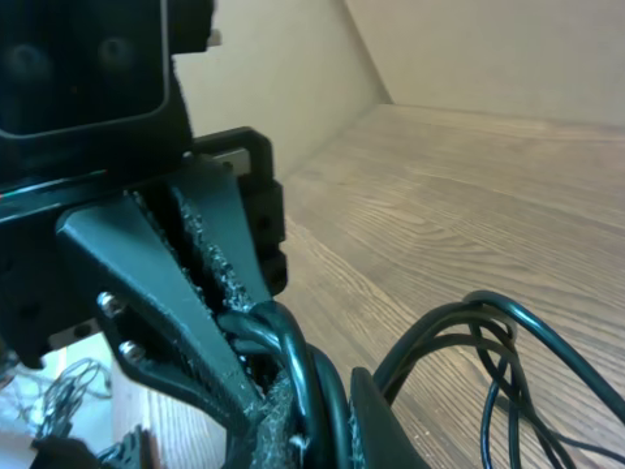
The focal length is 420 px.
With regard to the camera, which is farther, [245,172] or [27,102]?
[245,172]

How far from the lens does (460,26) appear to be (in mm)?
667

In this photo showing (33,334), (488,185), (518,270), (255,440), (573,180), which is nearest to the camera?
(255,440)

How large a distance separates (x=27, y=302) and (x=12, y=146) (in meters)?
0.04

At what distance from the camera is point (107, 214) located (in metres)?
0.12

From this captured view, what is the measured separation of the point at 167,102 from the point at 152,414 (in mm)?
610

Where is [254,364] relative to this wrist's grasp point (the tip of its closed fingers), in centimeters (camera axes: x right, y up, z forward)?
(-2.0, 0.4, 0.5)

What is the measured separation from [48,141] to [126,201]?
0.079ft

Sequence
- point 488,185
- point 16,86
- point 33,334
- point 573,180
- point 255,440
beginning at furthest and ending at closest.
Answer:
point 488,185 > point 573,180 > point 33,334 > point 16,86 > point 255,440

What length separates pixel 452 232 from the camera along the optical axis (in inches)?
22.20

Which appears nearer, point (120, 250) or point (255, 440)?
point (255, 440)

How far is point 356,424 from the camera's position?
68 mm

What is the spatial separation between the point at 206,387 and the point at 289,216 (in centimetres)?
74.9

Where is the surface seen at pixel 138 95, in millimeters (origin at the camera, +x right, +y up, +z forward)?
(-47, 38, 119)

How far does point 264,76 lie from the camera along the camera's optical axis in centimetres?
92.8

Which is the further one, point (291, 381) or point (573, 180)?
point (573, 180)

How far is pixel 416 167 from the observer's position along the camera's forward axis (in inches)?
29.04

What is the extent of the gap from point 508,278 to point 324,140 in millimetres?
671

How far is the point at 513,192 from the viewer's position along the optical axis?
1.818ft

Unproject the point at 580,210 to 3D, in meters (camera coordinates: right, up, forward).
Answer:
(0.314, 0.028, 0.471)

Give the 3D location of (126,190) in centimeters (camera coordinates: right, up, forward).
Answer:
(-5.2, 1.2, 12.4)

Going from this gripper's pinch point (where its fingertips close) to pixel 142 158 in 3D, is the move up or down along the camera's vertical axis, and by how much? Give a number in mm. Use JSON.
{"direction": "up", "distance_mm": 58}

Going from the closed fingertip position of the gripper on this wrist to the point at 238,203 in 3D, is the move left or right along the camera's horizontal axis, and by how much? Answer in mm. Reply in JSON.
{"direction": "left", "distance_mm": 29}

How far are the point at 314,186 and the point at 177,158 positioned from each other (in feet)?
2.49

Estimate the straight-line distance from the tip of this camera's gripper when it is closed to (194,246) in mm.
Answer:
56

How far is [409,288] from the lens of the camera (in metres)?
0.53

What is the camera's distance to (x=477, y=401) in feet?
1.24
